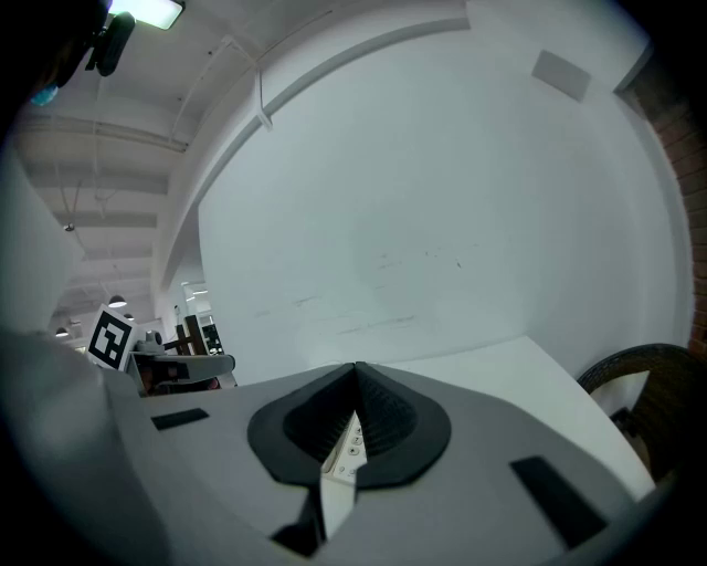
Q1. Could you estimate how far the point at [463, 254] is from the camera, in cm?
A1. about 42.6 cm

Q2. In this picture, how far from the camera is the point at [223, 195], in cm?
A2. about 90.6 cm

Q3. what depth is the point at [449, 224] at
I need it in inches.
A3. about 17.1 in

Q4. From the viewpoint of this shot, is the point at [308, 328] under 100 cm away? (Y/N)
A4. Y

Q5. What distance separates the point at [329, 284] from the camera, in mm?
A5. about 610 mm

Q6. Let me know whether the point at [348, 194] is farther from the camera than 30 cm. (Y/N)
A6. Y

